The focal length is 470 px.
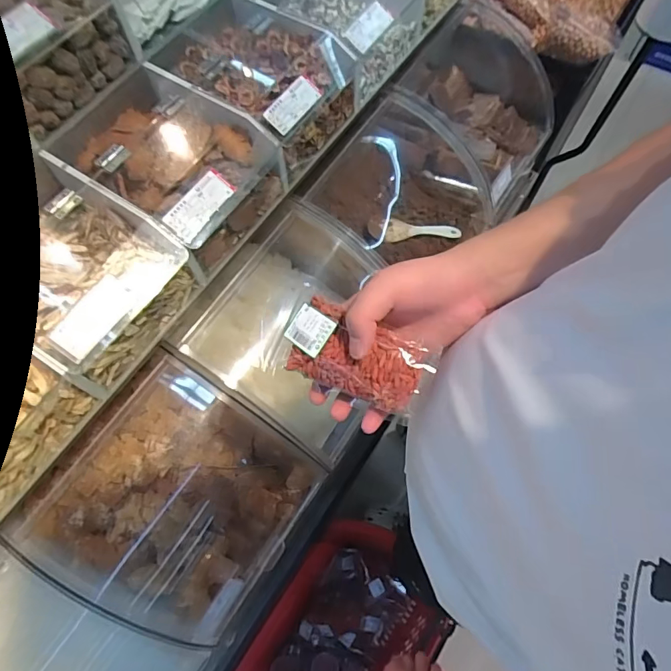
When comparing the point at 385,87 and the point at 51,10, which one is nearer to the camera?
the point at 51,10

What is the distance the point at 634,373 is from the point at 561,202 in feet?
0.678

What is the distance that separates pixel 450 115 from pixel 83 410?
919 mm

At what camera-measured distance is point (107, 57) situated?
0.639 m

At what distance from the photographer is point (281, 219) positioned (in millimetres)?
773

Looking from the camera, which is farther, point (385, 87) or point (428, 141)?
point (428, 141)

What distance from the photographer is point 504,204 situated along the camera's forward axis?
0.989 m

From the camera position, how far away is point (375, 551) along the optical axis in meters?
1.174

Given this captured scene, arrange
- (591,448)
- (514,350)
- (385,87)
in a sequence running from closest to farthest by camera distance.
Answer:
(591,448), (514,350), (385,87)

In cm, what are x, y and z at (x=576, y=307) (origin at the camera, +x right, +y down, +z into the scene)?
(13.5, -1.6, 26.5)

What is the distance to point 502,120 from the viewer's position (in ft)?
3.479

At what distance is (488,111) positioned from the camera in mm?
1054

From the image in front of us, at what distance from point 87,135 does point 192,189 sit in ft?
0.595

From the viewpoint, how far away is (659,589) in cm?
16.1

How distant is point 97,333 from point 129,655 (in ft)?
1.650

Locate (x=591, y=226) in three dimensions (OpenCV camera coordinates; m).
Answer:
(0.193, -0.082, 0.356)

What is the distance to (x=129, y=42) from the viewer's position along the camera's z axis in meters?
0.658

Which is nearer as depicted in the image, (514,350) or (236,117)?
(514,350)

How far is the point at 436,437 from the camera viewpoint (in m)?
0.337

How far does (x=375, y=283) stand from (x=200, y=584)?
58.7 cm

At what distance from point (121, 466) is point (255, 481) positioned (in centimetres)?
20.2

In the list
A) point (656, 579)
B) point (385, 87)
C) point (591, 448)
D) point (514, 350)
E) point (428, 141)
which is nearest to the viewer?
point (656, 579)

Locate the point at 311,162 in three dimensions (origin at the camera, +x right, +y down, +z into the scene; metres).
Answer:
(-0.040, -0.281, 0.768)
